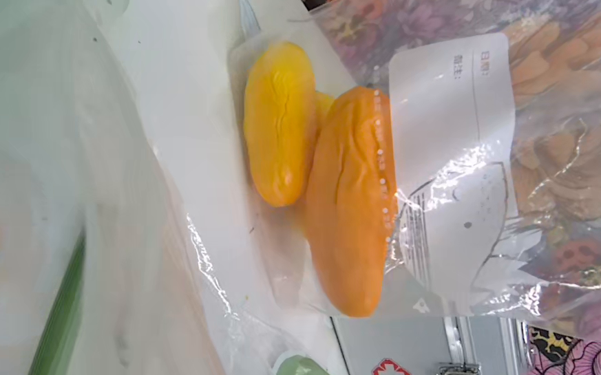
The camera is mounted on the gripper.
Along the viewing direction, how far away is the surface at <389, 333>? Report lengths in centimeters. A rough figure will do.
45 cm
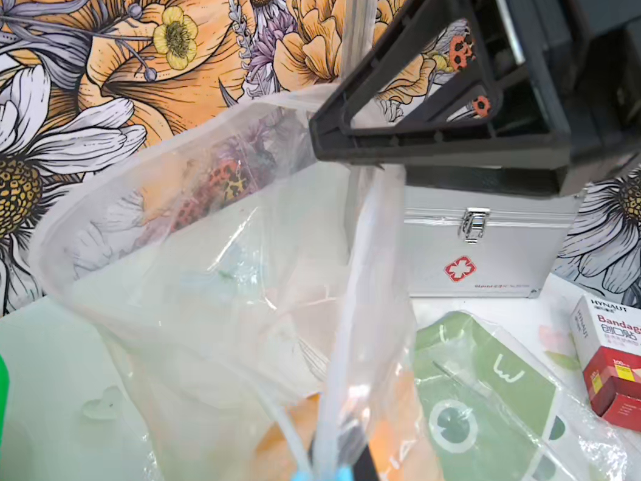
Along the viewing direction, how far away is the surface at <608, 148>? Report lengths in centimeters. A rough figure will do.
11 cm
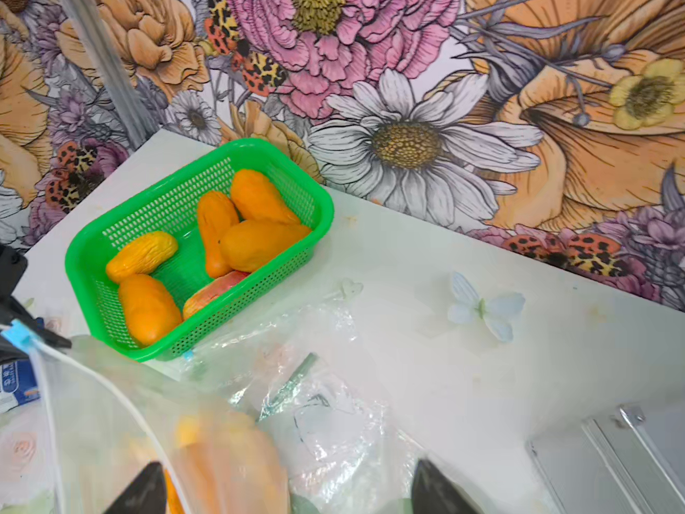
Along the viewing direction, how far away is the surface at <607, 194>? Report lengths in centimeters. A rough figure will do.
49 cm
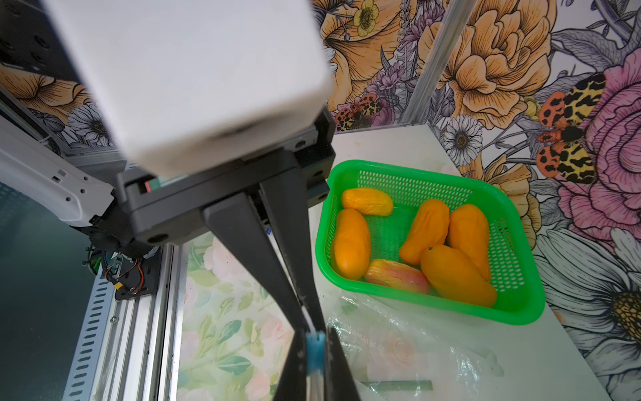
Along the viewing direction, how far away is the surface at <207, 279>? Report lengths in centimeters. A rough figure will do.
44 cm
